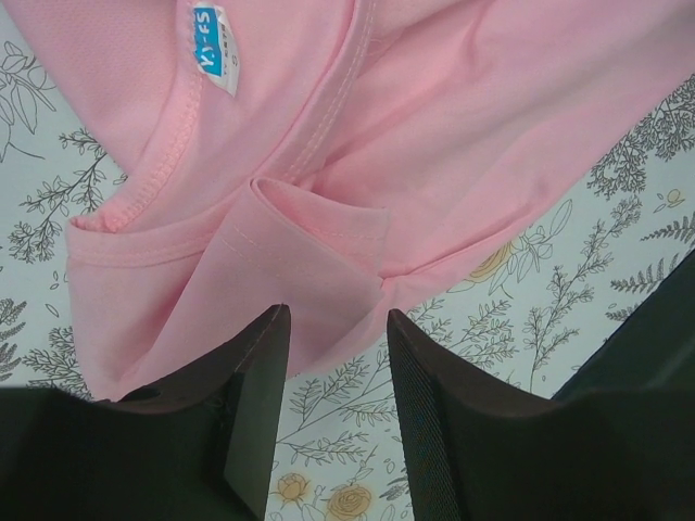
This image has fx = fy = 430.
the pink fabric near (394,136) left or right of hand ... Right.
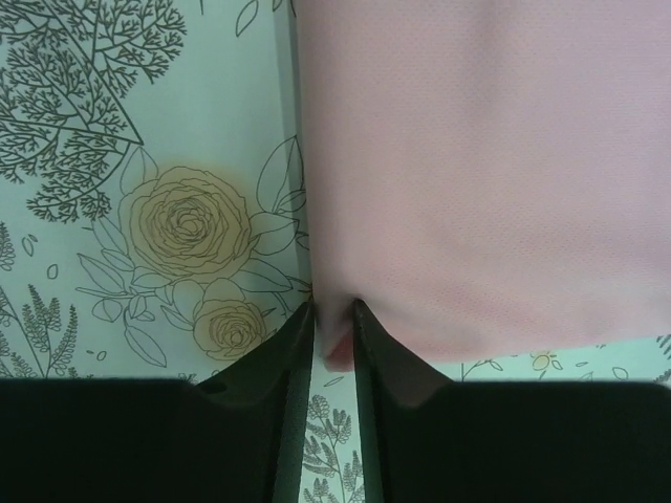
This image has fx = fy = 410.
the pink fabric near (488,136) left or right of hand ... Right.
